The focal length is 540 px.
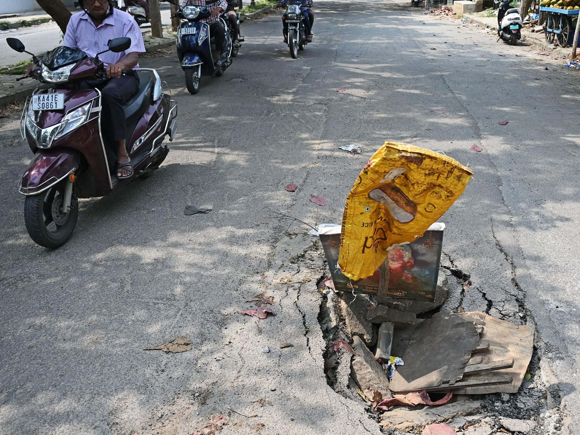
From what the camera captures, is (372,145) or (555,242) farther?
(372,145)

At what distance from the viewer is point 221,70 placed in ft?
30.0

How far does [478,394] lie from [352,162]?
10.5 ft

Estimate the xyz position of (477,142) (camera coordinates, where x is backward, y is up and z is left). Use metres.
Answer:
(-5.98, 0.84, -2.08)

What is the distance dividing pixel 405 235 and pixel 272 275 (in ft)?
3.79

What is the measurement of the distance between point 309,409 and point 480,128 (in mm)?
5013

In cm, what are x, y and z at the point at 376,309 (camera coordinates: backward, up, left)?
(-300, -51, -48)

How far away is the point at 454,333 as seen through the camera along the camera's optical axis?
2.80 metres

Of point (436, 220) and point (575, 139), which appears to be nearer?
point (436, 220)

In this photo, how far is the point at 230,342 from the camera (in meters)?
2.86

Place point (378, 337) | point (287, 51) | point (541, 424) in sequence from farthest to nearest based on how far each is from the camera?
point (287, 51) > point (378, 337) > point (541, 424)

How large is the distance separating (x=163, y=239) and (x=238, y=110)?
12.2 ft

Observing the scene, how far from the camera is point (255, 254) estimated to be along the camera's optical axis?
12.3 feet

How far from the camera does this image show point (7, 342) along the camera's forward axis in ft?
9.49

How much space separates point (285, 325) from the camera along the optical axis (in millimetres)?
2993

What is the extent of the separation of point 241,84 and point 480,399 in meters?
7.20

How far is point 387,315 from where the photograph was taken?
2985mm

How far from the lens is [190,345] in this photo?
2835mm

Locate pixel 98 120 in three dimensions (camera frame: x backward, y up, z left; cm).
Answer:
(-410, 74, 145)

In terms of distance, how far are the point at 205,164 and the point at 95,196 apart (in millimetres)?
1426

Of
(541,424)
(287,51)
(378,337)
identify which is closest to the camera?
(541,424)

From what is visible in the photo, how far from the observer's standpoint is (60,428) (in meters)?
2.34

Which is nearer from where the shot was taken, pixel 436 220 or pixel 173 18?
pixel 436 220
